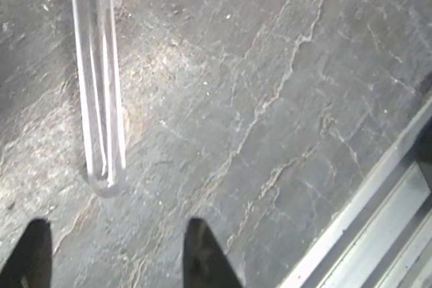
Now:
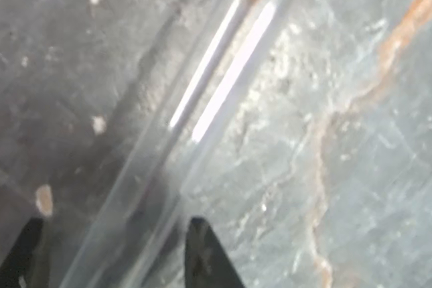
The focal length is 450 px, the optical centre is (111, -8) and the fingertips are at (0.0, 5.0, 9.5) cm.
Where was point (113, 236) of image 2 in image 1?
out of view
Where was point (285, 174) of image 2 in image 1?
[88, 51]
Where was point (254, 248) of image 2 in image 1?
[74, 104]
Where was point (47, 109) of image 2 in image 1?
out of view
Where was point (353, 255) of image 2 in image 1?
[140, 102]
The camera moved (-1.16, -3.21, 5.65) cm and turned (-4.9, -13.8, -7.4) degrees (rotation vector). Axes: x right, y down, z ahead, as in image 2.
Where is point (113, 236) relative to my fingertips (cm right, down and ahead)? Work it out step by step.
In image 1: out of view, so can't triangulate
Depth: about 9.9 cm
Right of the camera: about 0.0 cm
Down from the camera: about 5.1 cm
From the fingertips = (right, down, depth) - fingertips = (0.0, 5.1, 9.9) - (0.0, 5.0, 9.5) = (0.0, 0.1, 0.4) cm
Between the fingers? yes
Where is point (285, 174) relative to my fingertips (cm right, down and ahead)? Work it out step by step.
In image 1: (88, 51)
Lens distortion: small
Corrected for the turn = (88, 51) rotated by (4.9, 13.8, 7.4) degrees = (192, 16)
Parallax in y = 16 - 174 = -158 px
Pixels from centre = 16 - (-8) = 24 px
Depth = (focal length * move down - pixels from centre * move ahead) / parallax = (450 * (-3.21) - 24 * 5.65) / (-158) = (-1444.5 - 135.6) / (-158) = -1580.1 / (-158) = 10.0 cm
Right of the camera: about 3.9 cm
Down from the camera: about 3.8 cm
From the fingertips = (right, down, depth) - fingertips = (3.9, 3.8, 10.0) - (0.0, 5.0, 9.5) = (3.9, -1.2, 0.5) cm
Between the fingers? maybe
